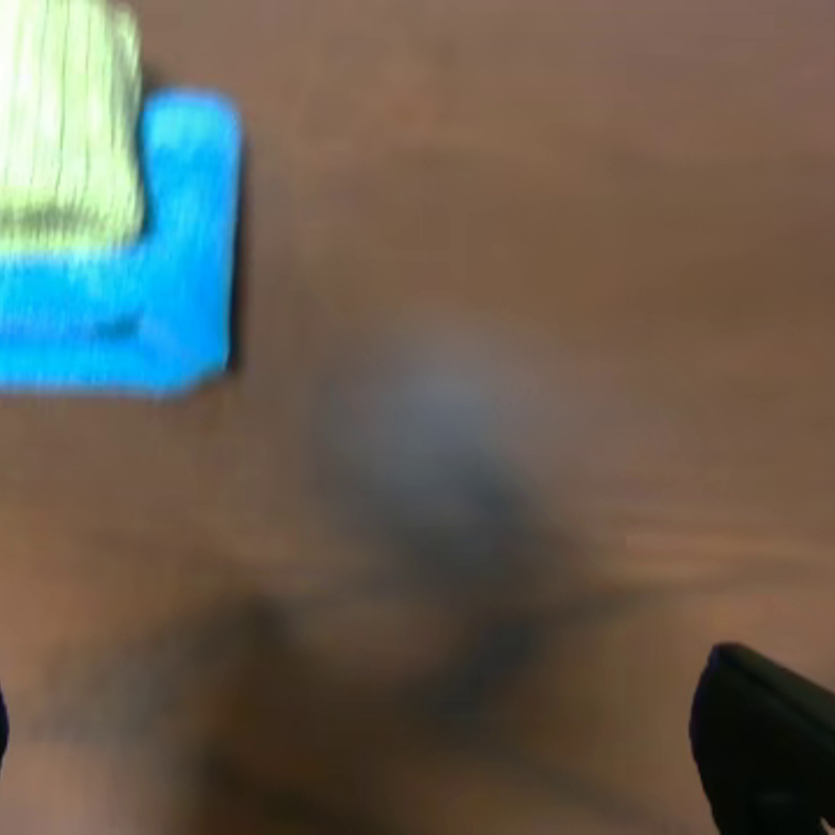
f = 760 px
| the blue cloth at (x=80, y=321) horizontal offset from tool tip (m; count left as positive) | +0.078 |
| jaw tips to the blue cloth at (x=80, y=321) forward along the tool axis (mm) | 148 |
